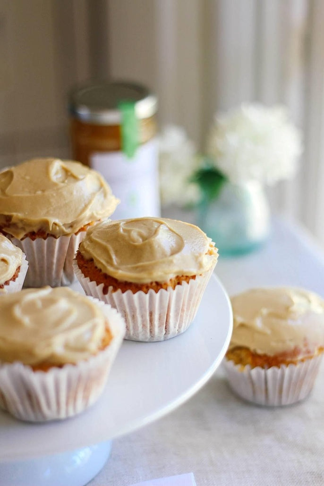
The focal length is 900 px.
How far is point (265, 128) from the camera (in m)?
0.701
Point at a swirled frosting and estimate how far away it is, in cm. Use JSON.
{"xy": [148, 249], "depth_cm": 47.4}
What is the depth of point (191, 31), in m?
0.851
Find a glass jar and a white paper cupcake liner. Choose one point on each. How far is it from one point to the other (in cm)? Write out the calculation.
Glass jar: pixel (118, 142), depth ≈ 67.6 cm
White paper cupcake liner: pixel (151, 306), depth ≈ 48.2 cm
Difference in the image plane ≈ 11.3 cm
Depth difference = 67.6 - 48.2 = 19.4 cm
Distance = √(difference in the image plane² + depth difference²) = √(11.3² + 19.4²) = 22.5 cm
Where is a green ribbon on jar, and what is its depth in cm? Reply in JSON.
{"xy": [129, 128], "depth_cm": 67.3}
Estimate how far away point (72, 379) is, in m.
0.431
